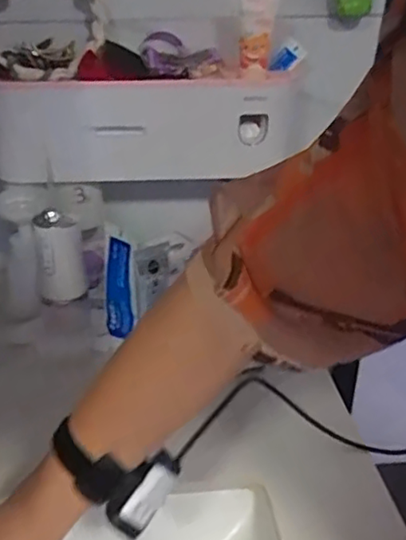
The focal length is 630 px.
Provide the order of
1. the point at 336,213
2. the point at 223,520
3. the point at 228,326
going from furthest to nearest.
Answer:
the point at 223,520 > the point at 228,326 > the point at 336,213

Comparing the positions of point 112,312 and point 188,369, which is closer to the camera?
point 188,369

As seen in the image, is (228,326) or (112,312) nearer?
(228,326)

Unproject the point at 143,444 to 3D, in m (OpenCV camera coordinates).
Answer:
(-0.043, 0.126, 0.453)

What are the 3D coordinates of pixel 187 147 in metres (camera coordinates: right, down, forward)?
(-0.021, -0.160, 0.811)

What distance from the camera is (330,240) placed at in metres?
0.353

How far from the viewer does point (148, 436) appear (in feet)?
1.477

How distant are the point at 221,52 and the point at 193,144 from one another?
0.506ft

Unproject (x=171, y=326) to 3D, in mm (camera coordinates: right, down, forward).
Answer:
(-22, 40, 442)

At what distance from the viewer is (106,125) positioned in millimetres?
796

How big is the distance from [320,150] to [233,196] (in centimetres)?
8.3

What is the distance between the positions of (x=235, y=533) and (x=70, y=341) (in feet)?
1.006

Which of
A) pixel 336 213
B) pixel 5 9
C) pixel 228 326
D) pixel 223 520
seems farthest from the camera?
pixel 5 9

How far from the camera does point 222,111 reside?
801 millimetres

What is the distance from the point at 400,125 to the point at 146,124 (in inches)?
21.60

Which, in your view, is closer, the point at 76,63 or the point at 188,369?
the point at 188,369

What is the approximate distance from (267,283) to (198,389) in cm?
10.0

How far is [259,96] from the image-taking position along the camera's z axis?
2.640 feet

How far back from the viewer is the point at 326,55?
0.885 meters

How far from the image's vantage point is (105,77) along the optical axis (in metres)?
0.801

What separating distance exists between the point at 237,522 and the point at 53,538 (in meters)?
0.219

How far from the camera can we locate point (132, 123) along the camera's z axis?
792mm

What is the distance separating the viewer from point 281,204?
1.200ft
